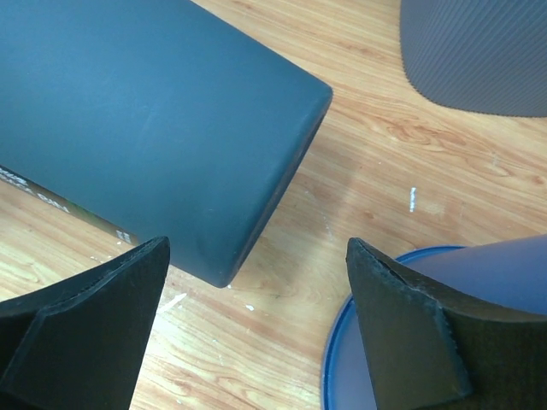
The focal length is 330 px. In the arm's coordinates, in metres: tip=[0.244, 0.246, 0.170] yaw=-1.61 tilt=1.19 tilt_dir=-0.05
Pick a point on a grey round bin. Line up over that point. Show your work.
Grey round bin: pixel (475, 55)
Going straight down, the gripper lands at: (260, 281)
Error right in the image ≈ 0.185 m
Error up in the image ≈ 0.182 m
Image right, in the arm's axes = (cos(yaw), sin(yaw)) = (cos(-1.61), sin(-1.61)) = (-0.039, -0.999)
Image up, in the arm's axes = (-sin(yaw), cos(yaw)) = (0.999, -0.039)
Move = error right × image right + error up × image up = 0.185 × (-0.039, -0.999) + 0.182 × (0.999, -0.039) = (0.175, -0.192) m
Target = tip + move = (0.244, 0.246) + (0.175, -0.192) = (0.419, 0.054) m
Length of the move = √(0.175² + (-0.192)²) = 0.260 m
Already lined up (within 0.02 m)? 0.260 ≥ 0.02, so no
